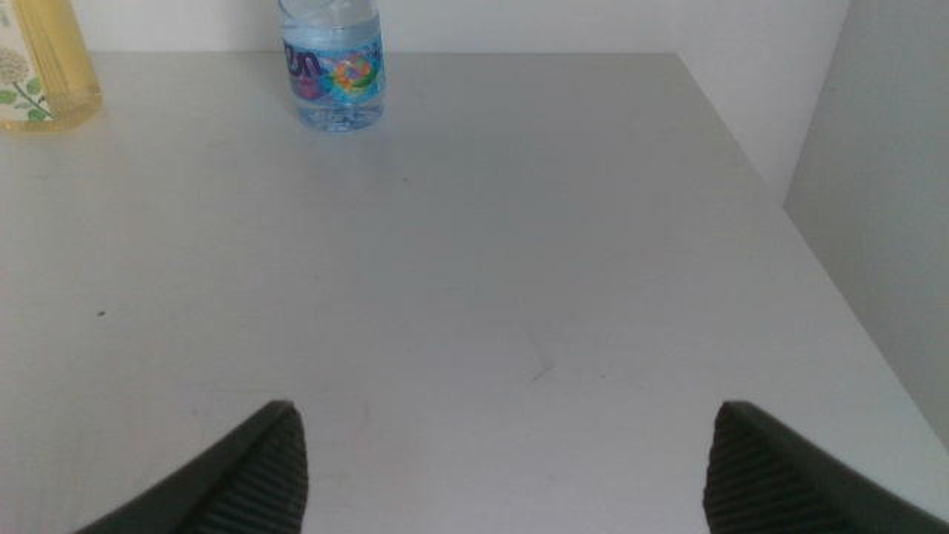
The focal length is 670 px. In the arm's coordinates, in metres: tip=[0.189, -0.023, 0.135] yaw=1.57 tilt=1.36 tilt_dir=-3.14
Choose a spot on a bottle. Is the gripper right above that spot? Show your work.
Bottle: pixel (331, 27)
Spot straight below the gripper: below the picture
Offset right in the picture: about -0.099 m
Offset up in the picture: about 0.367 m
Picture right, in the arm's axes = (cos(yaw), sin(yaw)) = (cos(1.57), sin(1.57)) = (0.001, 1.000)
Picture up, in the arm's axes = (-sin(yaw), cos(yaw)) = (-1.000, 0.001)
Move = offset right * picture right + offset up * picture up = -0.099 * (0.001, 1.000) + 0.367 * (-1.000, 0.001) = (-0.367, -0.099) m
Target = tip + move = (0.189, -0.023) + (-0.367, -0.099) = (-0.178, -0.122) m
Distance to move = sqrt((-0.367)^2 + (-0.099)^2) = 0.380 m
Lined up (within 0.02 m)? 0.380 >= 0.02, so no
